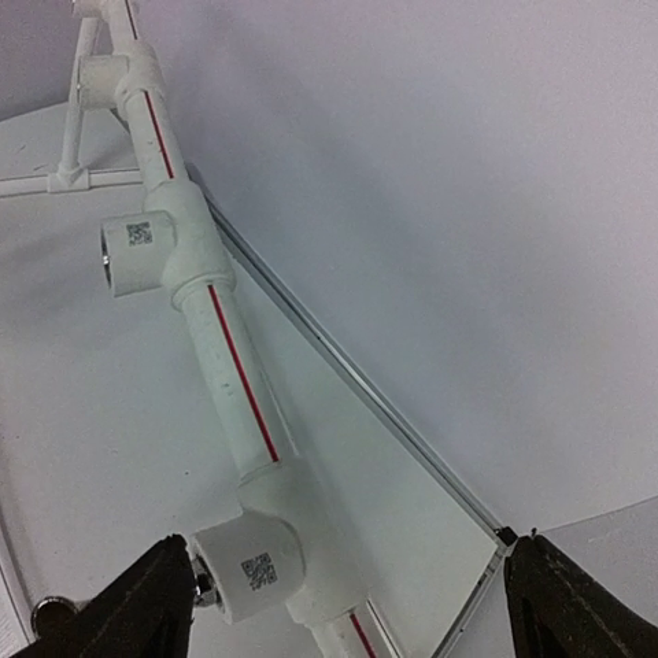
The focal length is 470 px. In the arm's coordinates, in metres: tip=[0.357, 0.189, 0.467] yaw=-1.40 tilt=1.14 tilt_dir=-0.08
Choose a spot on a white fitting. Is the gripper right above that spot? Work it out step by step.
White fitting: at (251, 554)
Where the gripper would land: (254, 584)
Error right in the image ≈ -0.001 m
Error up in the image ≈ 0.010 m
Image right, in the arm's axes = (cos(yaw), sin(yaw)) = (cos(-1.40), sin(-1.40)) = (0.170, -0.985)
Image up, in the arm's axes = (-sin(yaw), cos(yaw)) = (0.985, 0.170)
Move = error right × image right + error up × image up = -0.001 × (0.170, -0.985) + 0.010 × (0.985, 0.170) = (0.010, 0.003) m
Goal = tip + move = (0.357, 0.189) + (0.010, 0.003) = (0.367, 0.192) m
Length of the move = √(0.010² + 0.003²) = 0.010 m
Lined up (within 0.02 m)? 0.010 < 0.02, so yes
